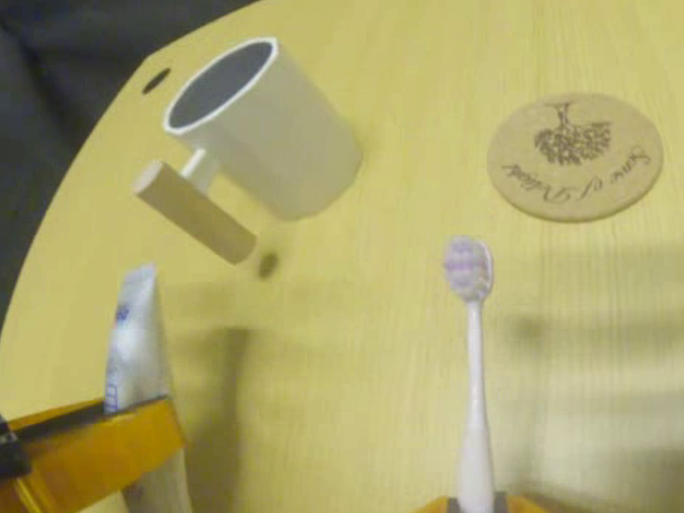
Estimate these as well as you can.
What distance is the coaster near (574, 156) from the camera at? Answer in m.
Around 0.20 m
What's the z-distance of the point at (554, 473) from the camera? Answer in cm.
Around 14 cm
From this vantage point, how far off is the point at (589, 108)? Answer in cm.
Around 21 cm
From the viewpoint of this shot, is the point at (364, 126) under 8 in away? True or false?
False
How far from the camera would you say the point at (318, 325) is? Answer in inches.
Around 9 in
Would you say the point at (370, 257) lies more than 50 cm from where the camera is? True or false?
False
